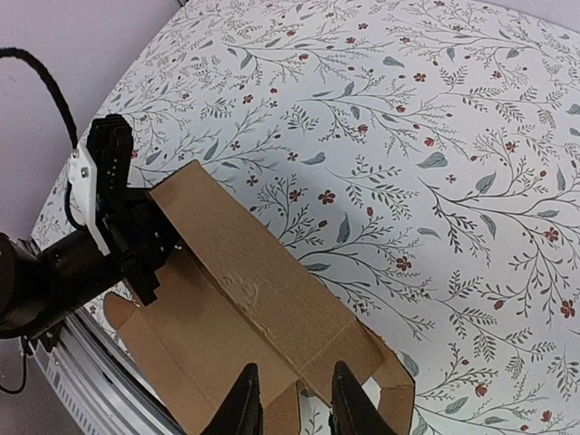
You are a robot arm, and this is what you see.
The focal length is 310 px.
<question>I'd like the distance from the camera to point <127, 107>. In centimetres, please.</question>
<answer>approximately 51.9cm</answer>
<question>Measure how far point <92, 274> and point <127, 107> are from each other. In centimetres, please.</question>
<answer>approximately 43.8cm</answer>
<question>Find which of point <428, 42> and point <92, 274> lies farther from the camera.</question>
<answer>point <428, 42></answer>
